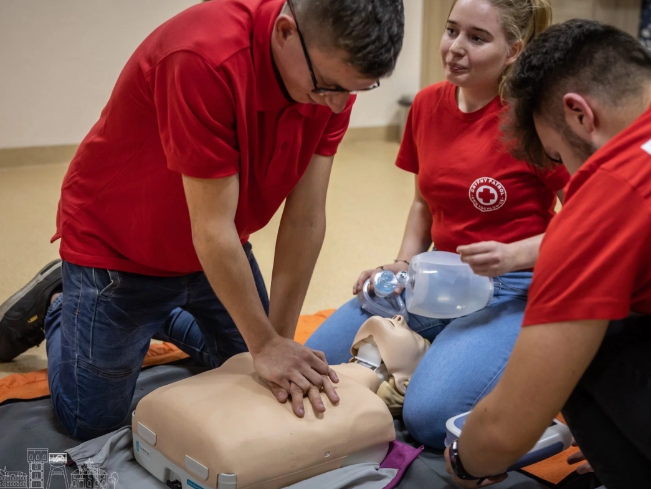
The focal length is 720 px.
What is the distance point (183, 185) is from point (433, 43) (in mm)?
4386

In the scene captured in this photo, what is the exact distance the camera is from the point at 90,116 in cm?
462

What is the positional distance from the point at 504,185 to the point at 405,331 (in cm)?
43

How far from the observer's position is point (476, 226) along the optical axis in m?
1.78

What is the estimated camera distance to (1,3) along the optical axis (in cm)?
420

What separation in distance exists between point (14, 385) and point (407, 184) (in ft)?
9.19

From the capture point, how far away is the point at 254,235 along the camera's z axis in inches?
131

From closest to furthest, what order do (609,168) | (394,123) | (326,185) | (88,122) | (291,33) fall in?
(609,168) < (291,33) < (326,185) < (88,122) < (394,123)

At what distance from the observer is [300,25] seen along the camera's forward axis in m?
1.22

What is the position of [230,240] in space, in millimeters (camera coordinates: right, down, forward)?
(-175, -8, 1338)

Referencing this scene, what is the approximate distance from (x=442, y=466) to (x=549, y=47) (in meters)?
0.90

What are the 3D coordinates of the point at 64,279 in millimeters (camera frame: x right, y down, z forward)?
(-608, 82, 1713)

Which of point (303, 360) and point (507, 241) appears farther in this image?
point (507, 241)

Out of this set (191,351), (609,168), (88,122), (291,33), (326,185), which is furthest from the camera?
(88,122)

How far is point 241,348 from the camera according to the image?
1.92m

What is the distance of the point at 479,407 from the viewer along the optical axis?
3.65 ft

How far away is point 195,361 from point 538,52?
4.39 ft

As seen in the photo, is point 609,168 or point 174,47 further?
point 174,47

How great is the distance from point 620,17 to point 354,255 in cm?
413

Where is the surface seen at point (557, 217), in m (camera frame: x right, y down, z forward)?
(0.33, -0.04, 1.01)

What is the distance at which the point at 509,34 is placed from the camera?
1744 millimetres

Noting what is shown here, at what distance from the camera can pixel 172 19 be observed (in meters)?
1.34

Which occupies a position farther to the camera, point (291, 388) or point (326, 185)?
point (326, 185)
